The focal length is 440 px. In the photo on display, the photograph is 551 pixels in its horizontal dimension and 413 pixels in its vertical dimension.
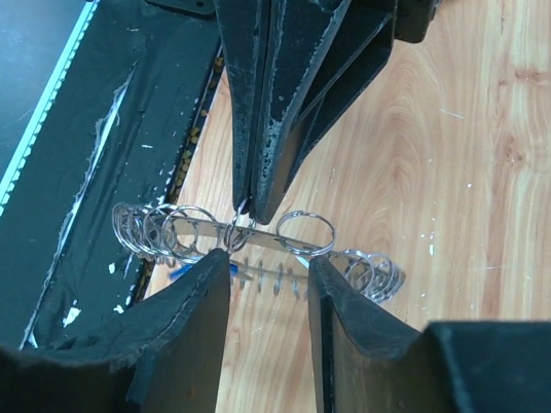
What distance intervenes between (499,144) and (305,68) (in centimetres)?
34.1

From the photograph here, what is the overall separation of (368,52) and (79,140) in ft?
0.949

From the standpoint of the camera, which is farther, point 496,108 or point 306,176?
point 496,108

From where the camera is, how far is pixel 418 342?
0.036 meters

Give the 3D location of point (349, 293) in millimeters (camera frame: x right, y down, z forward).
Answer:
(17, 21, 104)

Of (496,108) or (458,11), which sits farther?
(458,11)

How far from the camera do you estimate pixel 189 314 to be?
92 millimetres

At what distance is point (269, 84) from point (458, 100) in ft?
1.114

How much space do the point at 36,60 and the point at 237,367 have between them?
31.5cm

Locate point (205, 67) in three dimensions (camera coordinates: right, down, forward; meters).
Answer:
(-0.063, -0.126, 0.402)

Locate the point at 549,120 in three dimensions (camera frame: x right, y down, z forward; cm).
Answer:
(25.7, -8.0, 40.4)

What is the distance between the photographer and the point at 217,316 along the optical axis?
12.3 centimetres

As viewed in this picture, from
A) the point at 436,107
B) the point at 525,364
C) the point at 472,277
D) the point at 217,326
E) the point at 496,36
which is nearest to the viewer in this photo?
the point at 525,364

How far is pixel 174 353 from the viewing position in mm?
77

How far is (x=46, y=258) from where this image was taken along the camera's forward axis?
0.338 m

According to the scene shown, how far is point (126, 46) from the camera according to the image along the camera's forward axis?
1.313ft

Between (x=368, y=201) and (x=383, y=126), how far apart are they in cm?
7.4

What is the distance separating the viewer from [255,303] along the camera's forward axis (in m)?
0.338

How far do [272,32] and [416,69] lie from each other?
1.115 ft

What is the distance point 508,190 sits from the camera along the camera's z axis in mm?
380

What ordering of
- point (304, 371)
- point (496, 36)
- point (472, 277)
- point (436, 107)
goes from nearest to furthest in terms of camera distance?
1. point (304, 371)
2. point (472, 277)
3. point (436, 107)
4. point (496, 36)

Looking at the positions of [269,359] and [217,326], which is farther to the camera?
[269,359]

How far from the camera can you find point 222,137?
14.99 inches
